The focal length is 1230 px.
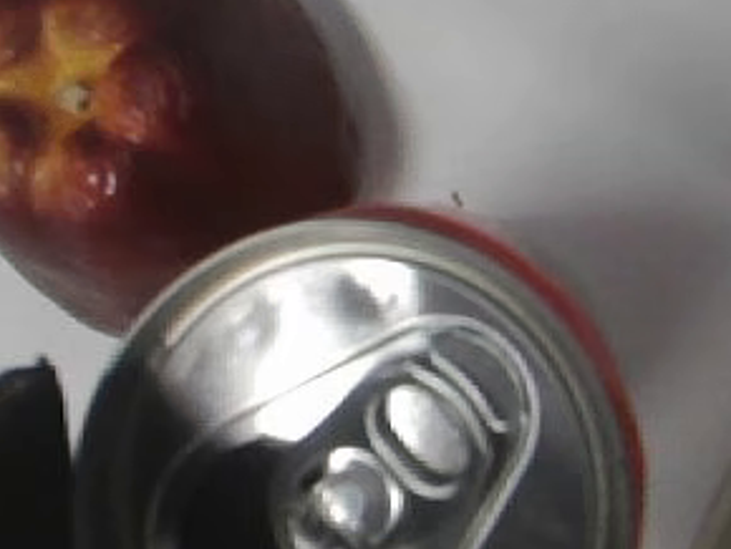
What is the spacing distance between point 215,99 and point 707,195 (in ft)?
0.31

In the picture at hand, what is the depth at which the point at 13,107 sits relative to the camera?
0.634 feet

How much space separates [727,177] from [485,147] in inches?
1.81

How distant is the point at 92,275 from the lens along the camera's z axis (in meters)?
0.20

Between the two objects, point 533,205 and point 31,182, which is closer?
point 31,182

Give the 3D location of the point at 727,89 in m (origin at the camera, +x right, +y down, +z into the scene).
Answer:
(0.069, -0.035, 0.230)

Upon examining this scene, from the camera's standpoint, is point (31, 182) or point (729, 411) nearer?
point (31, 182)

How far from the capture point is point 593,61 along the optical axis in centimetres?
23.5

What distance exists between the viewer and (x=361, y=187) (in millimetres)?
242

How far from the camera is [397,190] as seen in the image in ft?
0.79

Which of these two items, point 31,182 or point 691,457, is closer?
point 31,182

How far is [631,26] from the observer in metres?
0.23

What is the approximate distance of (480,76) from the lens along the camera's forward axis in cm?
23.9

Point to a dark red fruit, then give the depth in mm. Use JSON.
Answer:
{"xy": [147, 132], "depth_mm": 190}

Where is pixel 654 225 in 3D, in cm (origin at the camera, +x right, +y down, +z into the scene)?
(5.5, -0.9, 23.3)

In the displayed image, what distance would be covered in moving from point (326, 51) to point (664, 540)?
0.364 feet

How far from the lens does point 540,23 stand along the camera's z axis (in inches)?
9.33

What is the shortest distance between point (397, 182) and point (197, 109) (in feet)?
0.19
